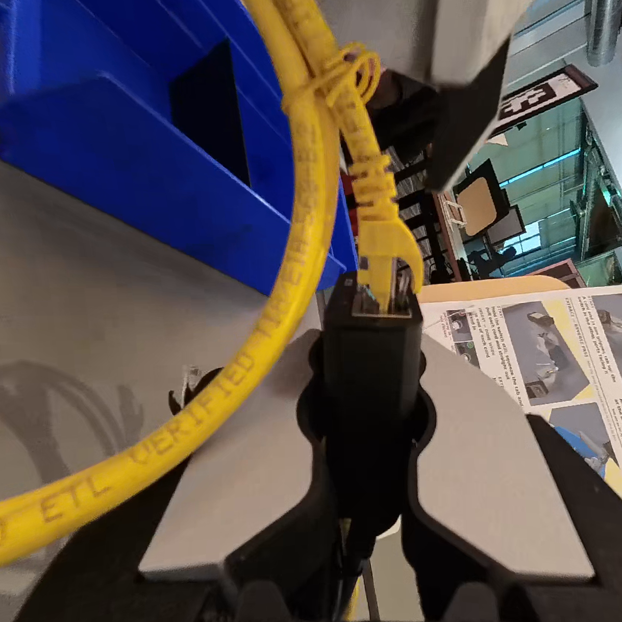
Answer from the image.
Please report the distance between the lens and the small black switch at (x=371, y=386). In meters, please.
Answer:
Its depth is about 0.086m.
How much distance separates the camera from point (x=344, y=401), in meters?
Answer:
I'd estimate 0.088m.
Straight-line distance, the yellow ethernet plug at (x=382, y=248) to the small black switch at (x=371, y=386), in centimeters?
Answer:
roughly 2.9cm
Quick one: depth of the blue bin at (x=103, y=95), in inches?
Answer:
The depth is 9.5in.
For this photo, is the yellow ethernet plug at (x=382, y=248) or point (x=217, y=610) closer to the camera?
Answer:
I'd say point (x=217, y=610).
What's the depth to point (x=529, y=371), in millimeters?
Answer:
About 431mm.
